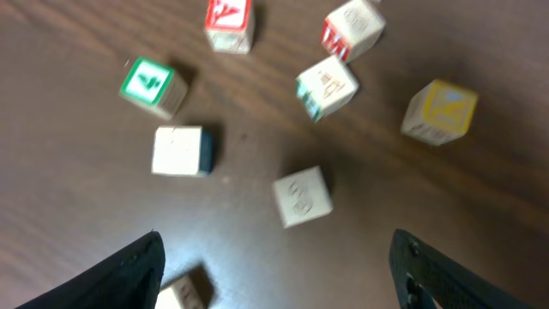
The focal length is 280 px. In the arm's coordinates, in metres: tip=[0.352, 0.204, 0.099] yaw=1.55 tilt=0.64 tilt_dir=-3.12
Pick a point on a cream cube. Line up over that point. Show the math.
Cream cube: at (327, 82)
Spot straight below the gripper: (277, 233)
Gap right in the image ≈ 0.033 m
Gap up in the image ≈ 0.099 m
Image right, in the arm's axes = (cos(yaw), sin(yaw)) = (cos(1.55), sin(1.55)) = (0.021, 1.000)
Image up, in the arm's axes = (-sin(yaw), cos(yaw)) = (-1.000, 0.021)
Move = gap right × image right + gap up × image up = 0.033 × (0.021, 1.000) + 0.099 × (-1.000, 0.021) = (-0.098, 0.035) m
New position = tip + move = (0.352, 0.204) + (-0.098, 0.035) = (0.254, 0.239) m
Length of the move = √((-0.098)² + 0.035²) = 0.104 m
Lined up to begin with (within 0.02 m)? 0.104 ≥ 0.02, so no
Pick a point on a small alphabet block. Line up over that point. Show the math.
Small alphabet block: at (441, 107)
Spot straight below the gripper: (277, 233)
Gap right in the image ≈ 0.107 m
Gap up in the image ≈ 0.082 m
Image right, in the arm's axes = (cos(yaw), sin(yaw)) = (cos(1.55), sin(1.55)) = (0.021, 1.000)
Image up, in the arm's axes = (-sin(yaw), cos(yaw)) = (-1.000, 0.021)
Move = gap right × image right + gap up × image up = 0.107 × (0.021, 1.000) + 0.082 × (-1.000, 0.021) = (-0.080, 0.109) m
New position = tip + move = (0.352, 0.204) + (-0.080, 0.109) = (0.272, 0.313) m
Length of the move = √((-0.080)² + 0.109²) = 0.135 m
Lined up to begin with (within 0.02 m)? 0.135 ≥ 0.02, so no
